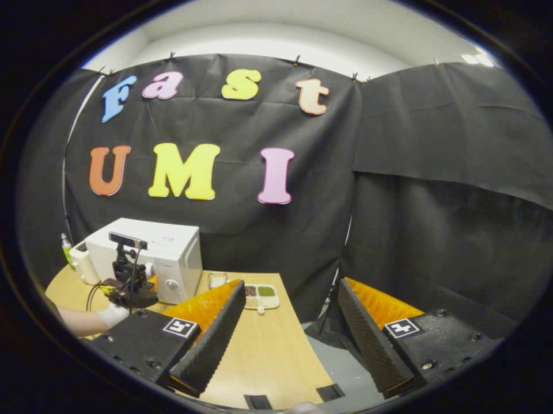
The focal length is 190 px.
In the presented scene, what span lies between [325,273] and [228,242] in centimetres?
61.6

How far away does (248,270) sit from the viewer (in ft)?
3.124

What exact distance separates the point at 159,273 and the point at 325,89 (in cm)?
118.7

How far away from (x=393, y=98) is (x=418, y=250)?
2.515ft

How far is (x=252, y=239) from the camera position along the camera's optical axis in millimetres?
917

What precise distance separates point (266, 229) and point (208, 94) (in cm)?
85.5

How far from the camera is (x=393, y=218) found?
2.104 ft

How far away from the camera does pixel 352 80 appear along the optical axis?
0.771 meters

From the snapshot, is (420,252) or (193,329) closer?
(193,329)

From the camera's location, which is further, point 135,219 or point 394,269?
point 135,219

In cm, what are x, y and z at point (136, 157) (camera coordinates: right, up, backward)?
(-69.1, 27.6, -66.9)

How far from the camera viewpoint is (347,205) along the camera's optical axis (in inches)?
35.38

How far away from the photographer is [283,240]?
0.936 metres

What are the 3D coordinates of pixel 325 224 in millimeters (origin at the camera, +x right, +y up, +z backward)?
(254, -104, -924)

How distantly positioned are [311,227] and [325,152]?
17.81 inches

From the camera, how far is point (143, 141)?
67.3cm

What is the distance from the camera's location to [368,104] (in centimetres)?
74.0

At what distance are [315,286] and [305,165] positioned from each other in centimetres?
82.5

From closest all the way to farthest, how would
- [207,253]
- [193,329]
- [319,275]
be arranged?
[193,329], [207,253], [319,275]

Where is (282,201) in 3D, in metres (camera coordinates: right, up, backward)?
(0.029, 0.030, -0.890)

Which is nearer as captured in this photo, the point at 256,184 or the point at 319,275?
the point at 256,184

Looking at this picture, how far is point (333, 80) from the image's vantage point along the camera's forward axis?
0.769 metres

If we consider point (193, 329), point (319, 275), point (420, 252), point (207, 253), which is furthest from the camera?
point (319, 275)
